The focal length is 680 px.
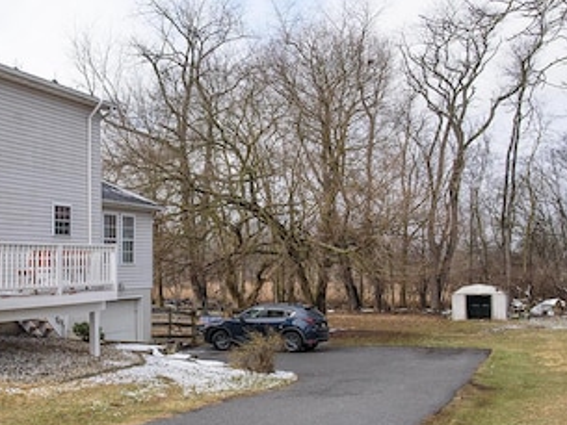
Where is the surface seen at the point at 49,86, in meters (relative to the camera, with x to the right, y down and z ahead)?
(-5.73, -3.11, 16.09)

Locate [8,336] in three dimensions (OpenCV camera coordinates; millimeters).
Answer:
(-6235, 2823, 14549)

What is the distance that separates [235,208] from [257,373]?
13333 mm

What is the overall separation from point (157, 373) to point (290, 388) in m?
2.48

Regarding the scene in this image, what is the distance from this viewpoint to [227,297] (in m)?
33.1

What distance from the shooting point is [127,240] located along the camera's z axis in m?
20.9

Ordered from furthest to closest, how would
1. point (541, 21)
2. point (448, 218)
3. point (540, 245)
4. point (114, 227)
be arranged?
point (540, 245) → point (448, 218) → point (114, 227) → point (541, 21)

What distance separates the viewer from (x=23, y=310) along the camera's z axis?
1118 cm

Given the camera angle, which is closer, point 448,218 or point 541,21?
point 541,21

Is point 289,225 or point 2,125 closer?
point 2,125

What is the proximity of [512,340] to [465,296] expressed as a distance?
32.3 feet

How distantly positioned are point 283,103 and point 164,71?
7126 millimetres

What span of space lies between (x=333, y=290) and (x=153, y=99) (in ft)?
60.6

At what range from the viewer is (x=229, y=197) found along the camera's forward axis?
25385 millimetres

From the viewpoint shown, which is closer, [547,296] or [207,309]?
[207,309]

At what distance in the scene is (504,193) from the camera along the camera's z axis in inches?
1676

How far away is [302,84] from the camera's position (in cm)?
2630

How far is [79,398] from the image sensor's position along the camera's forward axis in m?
9.55

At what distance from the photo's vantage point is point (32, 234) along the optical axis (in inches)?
625

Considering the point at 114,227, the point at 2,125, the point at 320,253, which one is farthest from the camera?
the point at 320,253

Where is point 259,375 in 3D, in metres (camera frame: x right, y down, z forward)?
(-0.49, 3.21, 13.22)

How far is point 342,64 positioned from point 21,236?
15.0 meters

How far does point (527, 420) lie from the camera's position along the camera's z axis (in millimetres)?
9498
